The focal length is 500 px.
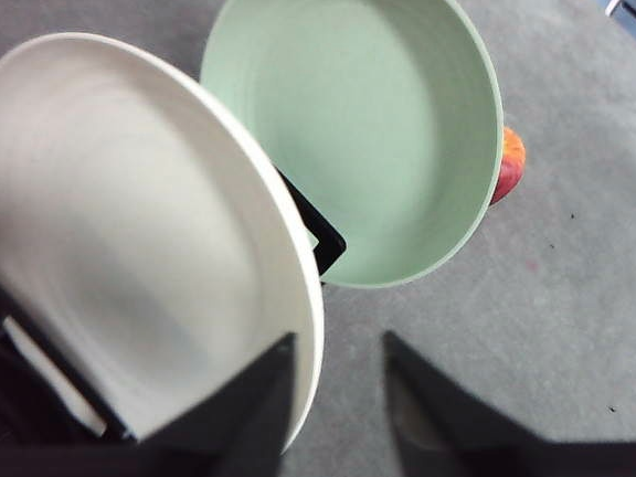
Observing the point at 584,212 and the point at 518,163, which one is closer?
the point at 518,163

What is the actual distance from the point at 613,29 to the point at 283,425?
776 mm

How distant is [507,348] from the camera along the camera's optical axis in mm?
396

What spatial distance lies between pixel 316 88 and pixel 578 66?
44.5 centimetres

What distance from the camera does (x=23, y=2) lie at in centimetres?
39.2

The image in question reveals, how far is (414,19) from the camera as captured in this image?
0.273 metres

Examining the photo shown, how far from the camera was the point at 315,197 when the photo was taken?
33.9 cm

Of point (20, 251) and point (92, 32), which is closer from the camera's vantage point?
point (20, 251)

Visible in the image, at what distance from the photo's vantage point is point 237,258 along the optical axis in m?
0.215

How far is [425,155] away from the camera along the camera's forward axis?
0.302m

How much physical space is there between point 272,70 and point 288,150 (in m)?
0.052

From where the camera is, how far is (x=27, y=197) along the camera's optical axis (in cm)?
24.7

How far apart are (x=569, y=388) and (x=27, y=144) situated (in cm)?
40.7

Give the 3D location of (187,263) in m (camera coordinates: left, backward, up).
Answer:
(0.059, -0.228, -0.011)

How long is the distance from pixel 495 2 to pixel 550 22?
0.083m

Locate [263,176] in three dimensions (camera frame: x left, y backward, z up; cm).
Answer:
(1.8, -17.0, 2.1)

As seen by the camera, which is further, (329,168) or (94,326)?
(329,168)

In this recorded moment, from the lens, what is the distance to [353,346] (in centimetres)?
35.7

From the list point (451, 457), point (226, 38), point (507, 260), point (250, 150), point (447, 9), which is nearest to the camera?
point (451, 457)

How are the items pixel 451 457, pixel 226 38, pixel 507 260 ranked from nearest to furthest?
1. pixel 451 457
2. pixel 226 38
3. pixel 507 260

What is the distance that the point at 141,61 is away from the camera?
0.183 m

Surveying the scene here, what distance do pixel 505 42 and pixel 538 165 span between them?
17.1 cm

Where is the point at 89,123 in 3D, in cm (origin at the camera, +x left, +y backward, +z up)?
(9.7, -22.1, 4.9)
